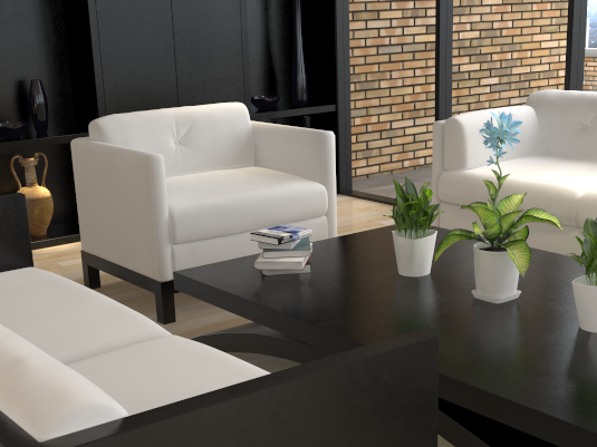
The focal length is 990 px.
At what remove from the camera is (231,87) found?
21.1 feet

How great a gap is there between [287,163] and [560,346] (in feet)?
7.72

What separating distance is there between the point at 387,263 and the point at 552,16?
2.30 m

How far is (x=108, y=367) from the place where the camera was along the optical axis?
2.39 m

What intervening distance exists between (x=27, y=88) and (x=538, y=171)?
3088 mm

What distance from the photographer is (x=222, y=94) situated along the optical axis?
252 inches

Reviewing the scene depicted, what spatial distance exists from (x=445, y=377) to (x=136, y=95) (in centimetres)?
383

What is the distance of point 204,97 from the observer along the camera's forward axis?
6.33 meters

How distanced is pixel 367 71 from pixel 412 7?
597 millimetres

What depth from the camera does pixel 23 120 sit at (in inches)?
236

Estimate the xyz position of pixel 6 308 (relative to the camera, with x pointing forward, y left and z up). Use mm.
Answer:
(2895, 862, -250)

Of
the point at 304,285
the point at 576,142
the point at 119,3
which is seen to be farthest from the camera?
the point at 119,3

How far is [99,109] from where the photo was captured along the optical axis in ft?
19.4

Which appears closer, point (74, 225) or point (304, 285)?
point (304, 285)

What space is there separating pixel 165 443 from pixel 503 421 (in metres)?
1.28

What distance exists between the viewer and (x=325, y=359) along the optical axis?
1.71m

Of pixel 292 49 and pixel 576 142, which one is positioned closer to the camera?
pixel 576 142

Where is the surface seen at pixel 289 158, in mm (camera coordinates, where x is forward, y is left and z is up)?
(4947, 44, 318)

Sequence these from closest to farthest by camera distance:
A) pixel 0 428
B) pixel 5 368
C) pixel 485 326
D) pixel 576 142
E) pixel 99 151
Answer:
pixel 0 428 < pixel 5 368 < pixel 485 326 < pixel 99 151 < pixel 576 142

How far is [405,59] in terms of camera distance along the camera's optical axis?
6431mm

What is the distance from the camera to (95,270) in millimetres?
4903

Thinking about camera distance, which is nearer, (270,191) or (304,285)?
(304,285)

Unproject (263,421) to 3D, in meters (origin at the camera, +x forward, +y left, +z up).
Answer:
(1.60, 0.06, -0.33)
